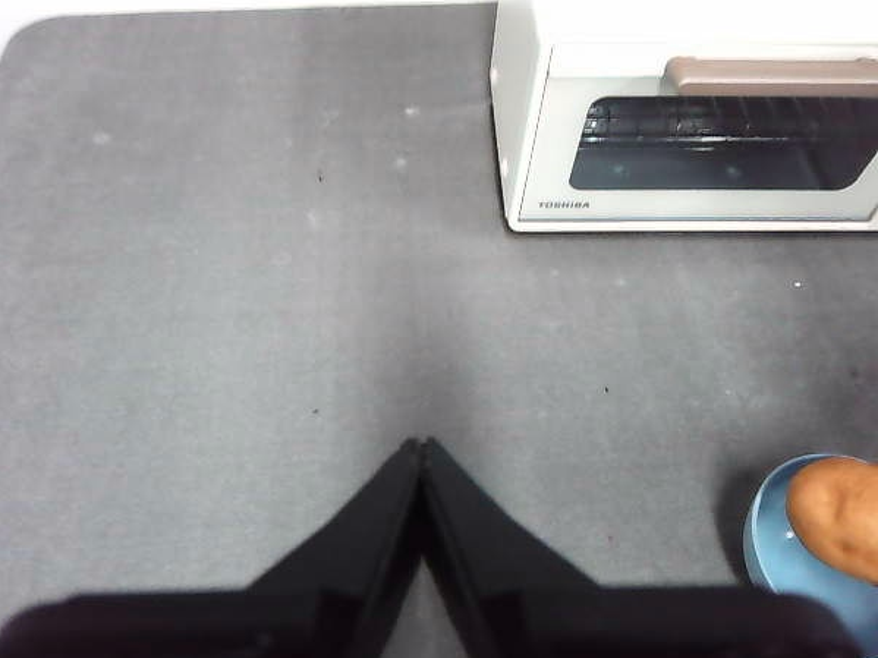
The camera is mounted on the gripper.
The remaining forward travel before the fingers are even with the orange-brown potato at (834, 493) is 21.5 centimetres.
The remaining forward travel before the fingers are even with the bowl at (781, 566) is 23.7 centimetres.
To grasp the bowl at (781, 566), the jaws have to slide right.
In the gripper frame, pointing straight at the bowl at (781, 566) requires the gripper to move down.
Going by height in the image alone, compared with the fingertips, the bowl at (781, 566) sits lower.
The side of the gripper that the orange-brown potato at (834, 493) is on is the right.
